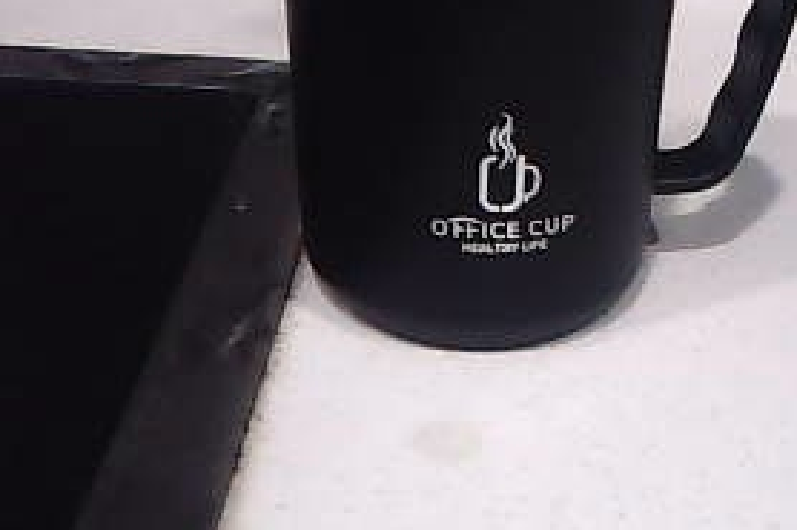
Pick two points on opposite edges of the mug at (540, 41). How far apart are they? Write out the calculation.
True span ≈ 11.4 cm
Endpoints: (291, 59), (791, 24)
Apparent span = √((791 - 291)² + (59 - 24)²) = 501 px
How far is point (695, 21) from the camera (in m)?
0.484
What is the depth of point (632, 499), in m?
0.258
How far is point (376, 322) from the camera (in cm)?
30.1
